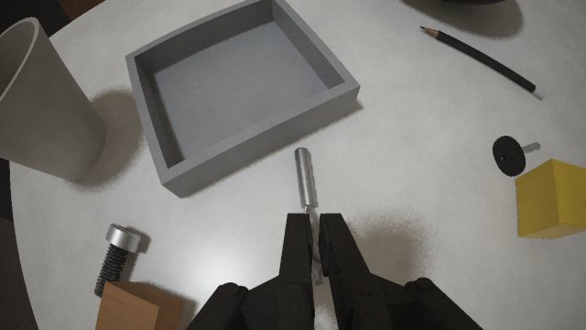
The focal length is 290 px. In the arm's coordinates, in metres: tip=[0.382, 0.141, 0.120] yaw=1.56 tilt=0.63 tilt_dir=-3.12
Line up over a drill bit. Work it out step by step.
Drill bit: at (309, 205)
Spot straight below the gripper: (311, 236)
Gap right in the picture ≈ -0.001 m
Gap up in the picture ≈ 0.015 m
Picture right, in the arm's axes = (cos(yaw), sin(yaw)) = (cos(1.56), sin(1.56)) = (0.011, 1.000)
Picture up, in the arm's axes = (-sin(yaw), cos(yaw)) = (-1.000, 0.011)
Move = gap right * picture right + gap up * picture up = -0.001 * (0.011, 1.000) + 0.015 * (-1.000, 0.011) = (-0.015, -0.001) m
New position = tip + move = (0.382, 0.141) + (-0.015, -0.001) = (0.367, 0.140) m
Distance to move = sqrt((-0.015)^2 + (-0.001)^2) = 0.015 m
Lined up to begin with (within 0.02 m)? 0.015 < 0.02, so yes
